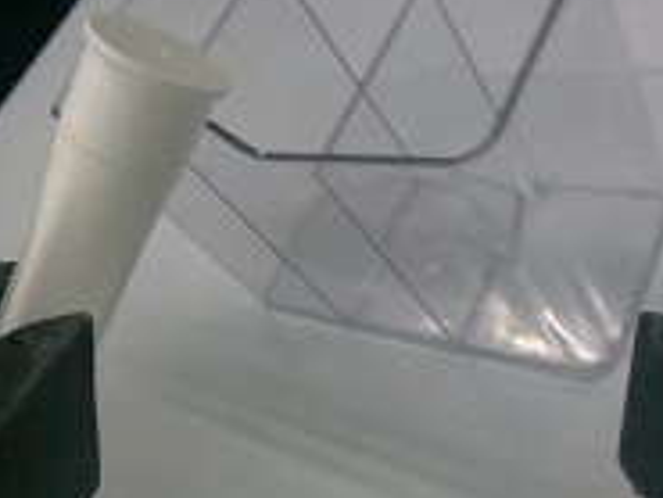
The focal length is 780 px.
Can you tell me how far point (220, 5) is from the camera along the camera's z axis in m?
0.223

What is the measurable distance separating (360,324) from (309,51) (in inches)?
3.18

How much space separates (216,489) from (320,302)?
6.7cm

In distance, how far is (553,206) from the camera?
158mm

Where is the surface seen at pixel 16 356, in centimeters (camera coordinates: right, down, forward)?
(-2.9, 1.0, 7.0)

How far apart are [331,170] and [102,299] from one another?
52mm

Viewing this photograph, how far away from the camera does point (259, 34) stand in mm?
204

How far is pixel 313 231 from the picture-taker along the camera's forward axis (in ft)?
0.626

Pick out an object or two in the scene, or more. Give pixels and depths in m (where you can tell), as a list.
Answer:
- organizer (424, 155)
- tube (112, 191): 0.134 m

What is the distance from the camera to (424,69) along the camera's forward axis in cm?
19.3

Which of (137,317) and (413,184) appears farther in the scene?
(137,317)

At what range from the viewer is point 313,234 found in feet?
0.631

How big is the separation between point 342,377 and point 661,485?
0.490ft

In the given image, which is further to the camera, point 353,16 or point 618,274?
point 353,16

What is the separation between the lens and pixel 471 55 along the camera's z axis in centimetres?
19.9

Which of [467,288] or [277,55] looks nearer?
[467,288]

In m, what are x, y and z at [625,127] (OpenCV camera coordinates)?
(0.065, -0.027, 0.180)

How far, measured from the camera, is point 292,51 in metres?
0.214
